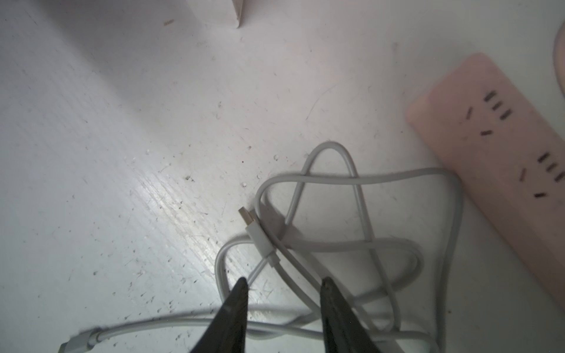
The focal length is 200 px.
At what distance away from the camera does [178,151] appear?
0.143m

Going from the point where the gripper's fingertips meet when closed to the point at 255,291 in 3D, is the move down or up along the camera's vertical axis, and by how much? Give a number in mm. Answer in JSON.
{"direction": "down", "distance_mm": 25}

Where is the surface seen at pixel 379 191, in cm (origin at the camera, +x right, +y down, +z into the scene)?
(6.7, 1.1, 13.8)

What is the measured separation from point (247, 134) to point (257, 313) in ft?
0.384

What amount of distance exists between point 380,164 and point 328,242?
63mm

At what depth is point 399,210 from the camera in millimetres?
137

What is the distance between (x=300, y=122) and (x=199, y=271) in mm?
122

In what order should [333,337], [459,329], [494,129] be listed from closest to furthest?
[333,337] → [494,129] → [459,329]

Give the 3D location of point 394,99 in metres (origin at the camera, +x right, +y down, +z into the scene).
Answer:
(0.078, -0.050, 0.141)

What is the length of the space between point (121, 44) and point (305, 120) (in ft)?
0.483

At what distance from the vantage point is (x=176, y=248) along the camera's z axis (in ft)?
0.461

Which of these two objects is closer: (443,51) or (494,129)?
(494,129)

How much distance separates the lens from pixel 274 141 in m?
0.142

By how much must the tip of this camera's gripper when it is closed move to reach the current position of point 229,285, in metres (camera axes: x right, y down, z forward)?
(-0.038, 0.022, 0.044)

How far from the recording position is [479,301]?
13.4cm

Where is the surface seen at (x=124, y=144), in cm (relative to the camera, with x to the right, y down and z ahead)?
(-11.6, -2.0, 14.4)

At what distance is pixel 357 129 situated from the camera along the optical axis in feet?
0.461

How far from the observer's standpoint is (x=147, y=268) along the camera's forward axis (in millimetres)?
141

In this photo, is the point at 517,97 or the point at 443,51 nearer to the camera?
the point at 517,97

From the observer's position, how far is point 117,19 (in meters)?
0.148

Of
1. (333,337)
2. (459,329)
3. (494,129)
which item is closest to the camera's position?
(333,337)

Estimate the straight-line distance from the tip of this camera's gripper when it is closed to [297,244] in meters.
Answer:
0.044

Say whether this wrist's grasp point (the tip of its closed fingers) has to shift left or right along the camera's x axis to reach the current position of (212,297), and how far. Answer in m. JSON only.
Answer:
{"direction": "left", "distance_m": 0.050}

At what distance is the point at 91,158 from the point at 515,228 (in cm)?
28.3

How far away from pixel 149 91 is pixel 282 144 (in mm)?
104

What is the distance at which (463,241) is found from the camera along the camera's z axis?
0.444ft
